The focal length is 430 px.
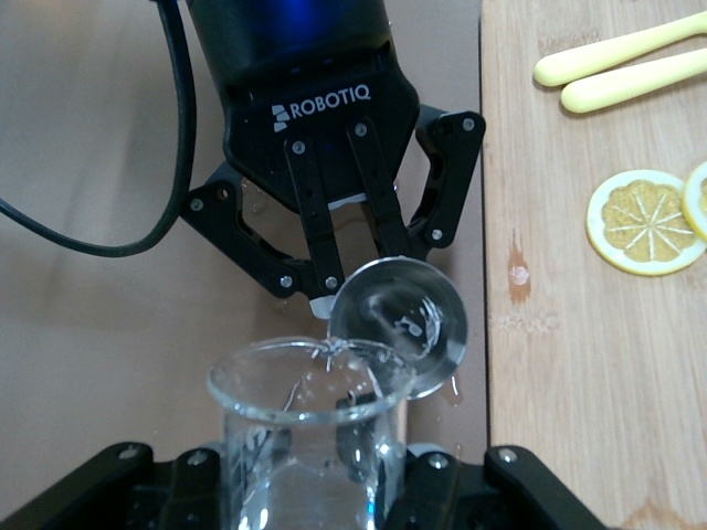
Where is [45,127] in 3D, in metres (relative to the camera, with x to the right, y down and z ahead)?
(-0.303, -0.136, 0.414)

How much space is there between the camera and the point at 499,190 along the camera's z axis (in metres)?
0.254

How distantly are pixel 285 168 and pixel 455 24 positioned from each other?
0.246 meters

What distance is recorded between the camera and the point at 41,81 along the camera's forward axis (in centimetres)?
43.9

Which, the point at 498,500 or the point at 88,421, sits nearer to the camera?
the point at 498,500

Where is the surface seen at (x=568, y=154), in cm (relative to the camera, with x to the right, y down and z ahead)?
(12.5, -6.7, 25.0)

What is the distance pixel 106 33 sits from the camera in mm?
436

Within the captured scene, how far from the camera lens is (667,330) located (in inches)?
8.23

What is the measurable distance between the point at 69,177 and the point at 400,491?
16.31 inches

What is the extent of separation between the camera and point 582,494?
7.76 inches

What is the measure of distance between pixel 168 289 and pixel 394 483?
10.37 inches

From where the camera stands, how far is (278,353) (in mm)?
180

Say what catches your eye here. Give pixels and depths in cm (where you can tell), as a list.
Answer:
- clear glass cup (309, 441)
- jigger (401, 320): 15.2 cm

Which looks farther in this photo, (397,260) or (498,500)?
(397,260)

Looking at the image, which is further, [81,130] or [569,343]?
[81,130]

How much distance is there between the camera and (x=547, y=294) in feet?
0.751

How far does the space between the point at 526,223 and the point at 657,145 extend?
0.085 meters

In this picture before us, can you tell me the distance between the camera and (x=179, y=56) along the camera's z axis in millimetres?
148
